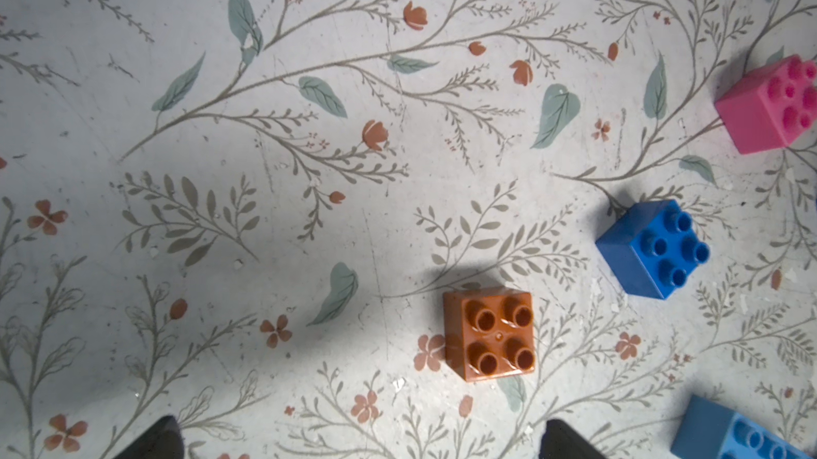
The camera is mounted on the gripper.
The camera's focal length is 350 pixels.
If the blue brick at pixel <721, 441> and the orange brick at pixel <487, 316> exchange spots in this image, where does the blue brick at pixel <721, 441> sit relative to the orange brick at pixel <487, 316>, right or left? left
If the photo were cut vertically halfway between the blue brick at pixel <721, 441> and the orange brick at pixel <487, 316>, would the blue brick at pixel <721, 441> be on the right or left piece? right
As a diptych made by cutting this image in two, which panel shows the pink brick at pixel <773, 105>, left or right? right
